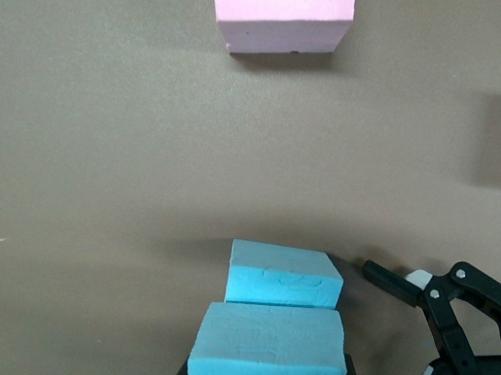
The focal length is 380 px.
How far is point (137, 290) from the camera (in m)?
0.249
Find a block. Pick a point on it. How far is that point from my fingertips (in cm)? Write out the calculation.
Where the fingertips would meet: pixel (269, 373), depth ≈ 16.4 cm
Block: pixel (256, 22), depth ≈ 17.0 cm
Ahead = object depth - fingertip depth = 17.0 - 16.4 = 0.6 cm
Right of the fingertips ≈ -0.6 cm
Down from the fingertips ≈ -15.7 cm
Straight-line distance = √(ahead² + right² + down²) = √(0.6² + (-0.6)² + (-15.7)²) = 15.7 cm
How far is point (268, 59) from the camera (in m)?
0.226
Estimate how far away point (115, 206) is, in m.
0.236
